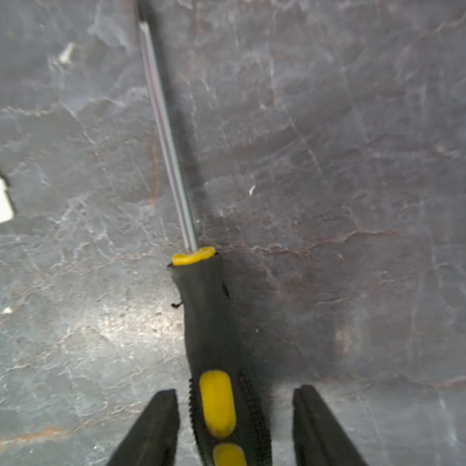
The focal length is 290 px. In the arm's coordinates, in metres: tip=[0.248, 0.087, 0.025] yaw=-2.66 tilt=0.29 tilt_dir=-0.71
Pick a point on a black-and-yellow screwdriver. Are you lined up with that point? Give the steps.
Black-and-yellow screwdriver: at (230, 429)
Spot straight below the gripper: (236, 412)
Gap right in the picture ~ -0.001 m
Gap up in the picture ~ -0.005 m
Picture right, in the arm's axes = (cos(yaw), sin(yaw)) = (cos(-2.66), sin(-2.66)) = (-0.886, -0.463)
Picture up, in the arm's axes = (-sin(yaw), cos(yaw)) = (0.463, -0.886)
Move = gap right * picture right + gap up * picture up = -0.001 * (-0.886, -0.463) + (-0.005) * (0.463, -0.886) = (-0.001, 0.005) m
Target = tip + move = (0.248, 0.087) + (-0.001, 0.005) = (0.247, 0.092) m
Length of the move = sqrt((-0.001)**2 + 0.005**2) = 0.005 m
Lined up (within 0.02 m)? 0.005 < 0.02, so yes
